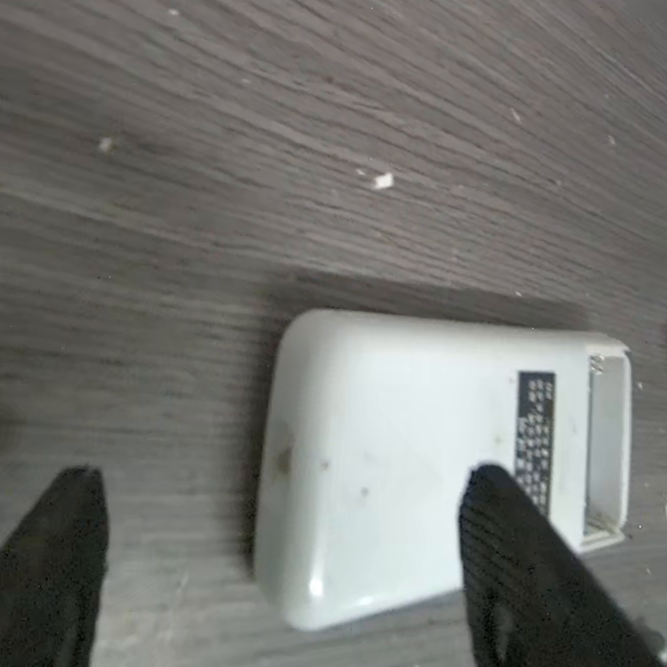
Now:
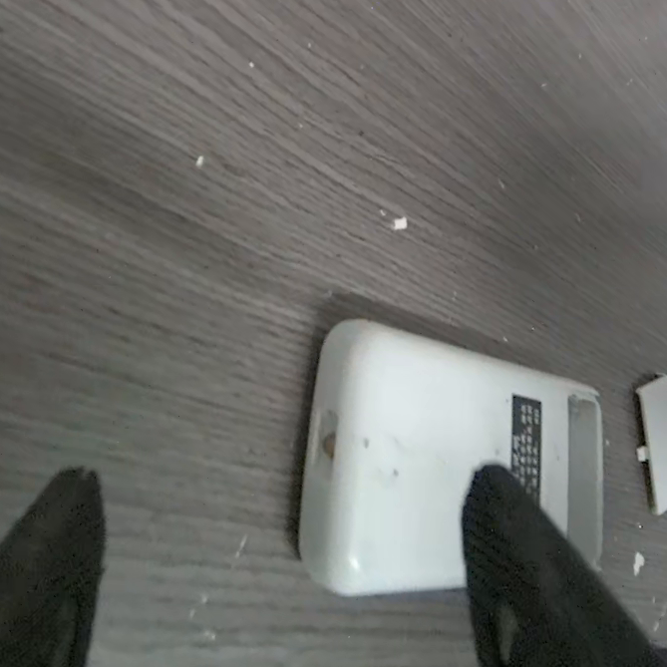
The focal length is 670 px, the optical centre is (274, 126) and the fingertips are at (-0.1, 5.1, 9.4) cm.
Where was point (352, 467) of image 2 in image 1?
[311, 493]
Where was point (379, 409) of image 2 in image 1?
[346, 422]
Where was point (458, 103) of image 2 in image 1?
[459, 24]
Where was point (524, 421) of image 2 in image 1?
[534, 398]
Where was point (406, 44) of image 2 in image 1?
out of view
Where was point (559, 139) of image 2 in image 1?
[591, 50]
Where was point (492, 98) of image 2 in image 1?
[504, 12]
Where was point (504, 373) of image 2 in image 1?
[510, 346]
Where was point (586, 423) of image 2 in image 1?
[611, 381]
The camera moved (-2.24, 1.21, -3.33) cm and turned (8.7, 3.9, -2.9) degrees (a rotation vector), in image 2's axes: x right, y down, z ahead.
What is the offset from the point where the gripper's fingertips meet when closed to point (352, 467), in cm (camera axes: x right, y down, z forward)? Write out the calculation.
Match in image 1: (311, 493)
Lens distortion: small
With the camera's turn undone = (311, 493) rotated by (-8.7, -3.9, 2.9) degrees = (243, 639)
Parallax in y = 639 − 467 = 172 px
Pixels from centre = 639 − 126 = 513 px
Depth = (focal length × move down − pixels from centre × move ahead) ÷ parallax = (670 × 1.21 − 513 × (-3.33)) ÷ 172 = (810.7 − (-1708.29)) ÷ 172 = 2518.99 ÷ 172 = 14.6 cm
Right of the camera ≈ 1.7 cm
Down from the camera ≈ 7.0 cm
From the fingertips = (right, down, depth) − fingertips = (1.7, 7.0, 14.6) − (-0.1, 5.1, 9.4) = (1.8, 1.9, 5.2) cm
Between the fingers? no
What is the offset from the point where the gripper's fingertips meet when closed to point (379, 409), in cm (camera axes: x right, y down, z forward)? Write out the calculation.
Match in image 1: (346, 422)
Lens distortion: small
With the camera's turn undone = (346, 422) rotated by (-8.7, -3.9, 2.9) degrees = (285, 554)
Parallax in y = 554 − 409 = 145 px
Pixels from centre = 554 − 126 = 428 px
Depth = (focal length × move down − pixels from centre × move ahead) ÷ parallax = (670 × 1.21 − 428 × (-3.33)) ÷ 145 = (810.7 − (-1425.24)) ÷ 145 = 2235.94 ÷ 145 = 15.4 cm
Right of the camera ≈ 2.4 cm
Down from the camera ≈ 6.1 cm
From the fingertips = (right, down, depth) − fingertips = (2.4, 6.1, 15.4) − (-0.1, 5.1, 9.4) = (2.5, 1.0, 6.0) cm
Between the fingers? no
